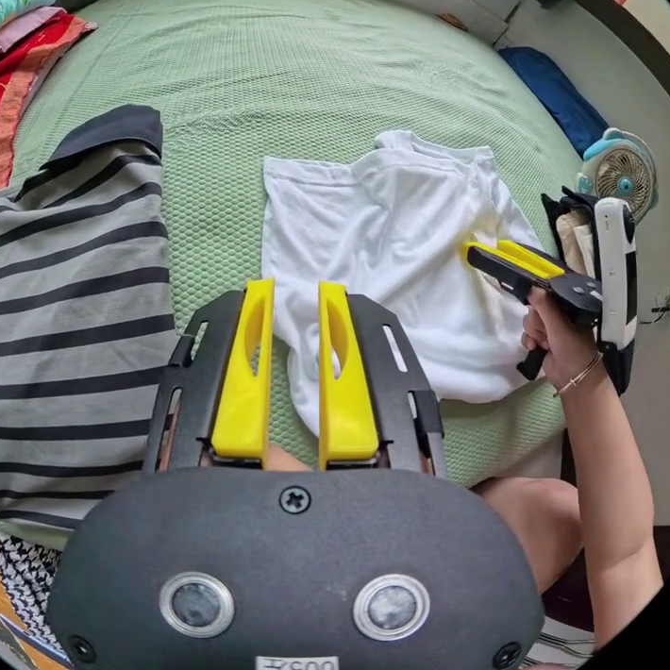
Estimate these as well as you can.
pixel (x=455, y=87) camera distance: 47.1cm
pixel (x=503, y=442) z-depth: 35.4cm
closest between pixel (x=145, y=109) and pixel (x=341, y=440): Pixel (x=341, y=440)
